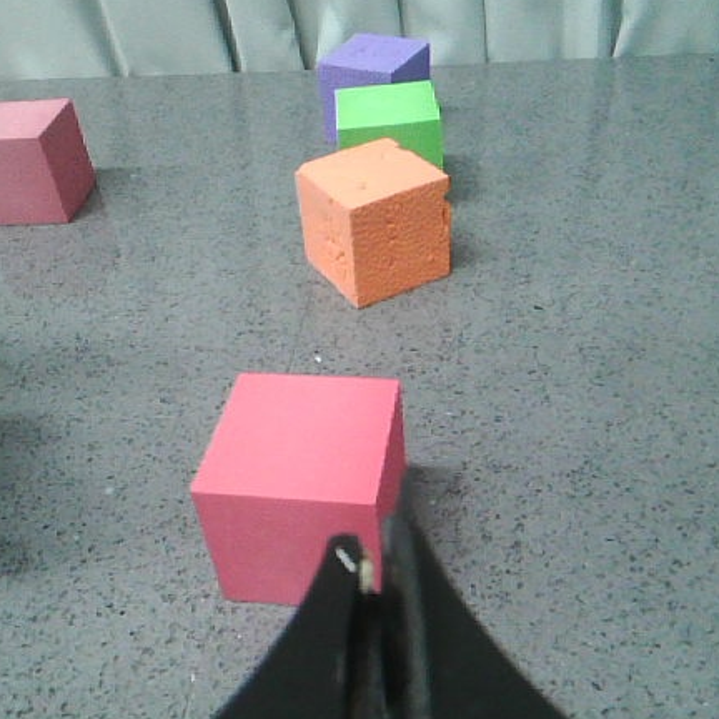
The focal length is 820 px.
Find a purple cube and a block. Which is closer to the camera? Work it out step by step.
Purple cube: pixel (370, 57), depth ≈ 56.7 cm
Block: pixel (303, 465), depth ≈ 27.1 cm
Compare the depths: 27.1 < 56.7
Closer: block
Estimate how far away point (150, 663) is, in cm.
28.7
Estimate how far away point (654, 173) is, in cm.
53.1
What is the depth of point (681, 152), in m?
0.551
